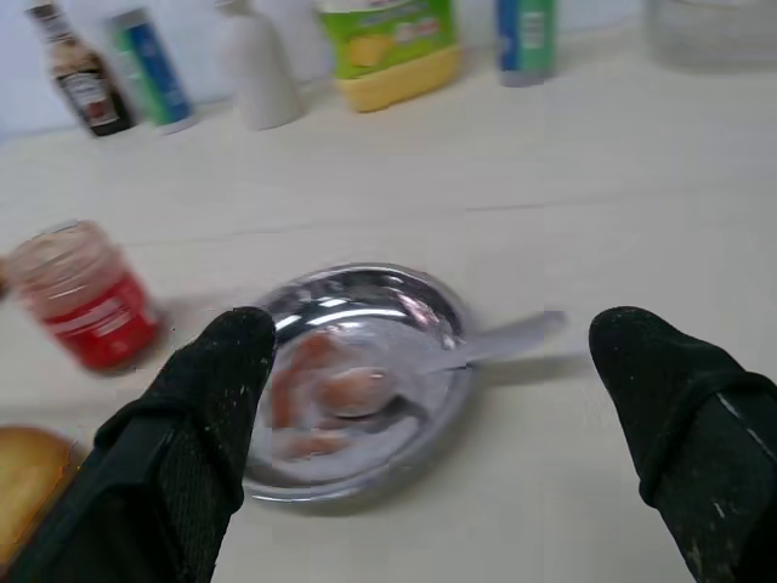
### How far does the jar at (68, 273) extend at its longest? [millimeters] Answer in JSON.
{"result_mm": 83}

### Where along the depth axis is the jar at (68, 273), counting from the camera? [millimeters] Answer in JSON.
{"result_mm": 251}

